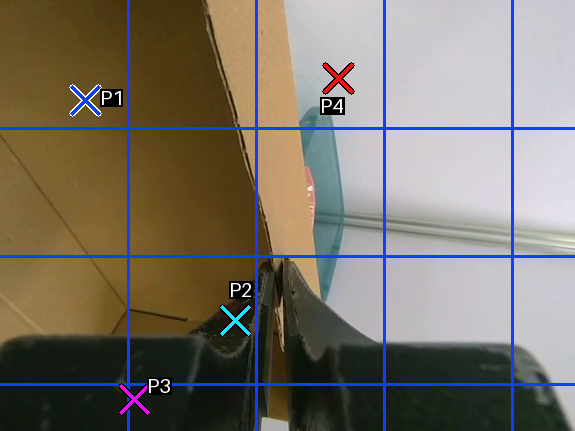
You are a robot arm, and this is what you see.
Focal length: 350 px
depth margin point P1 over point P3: 0.149m
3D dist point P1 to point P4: 0.459m
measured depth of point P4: 0.565m
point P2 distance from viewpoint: 0.084m
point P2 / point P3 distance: 0.055m
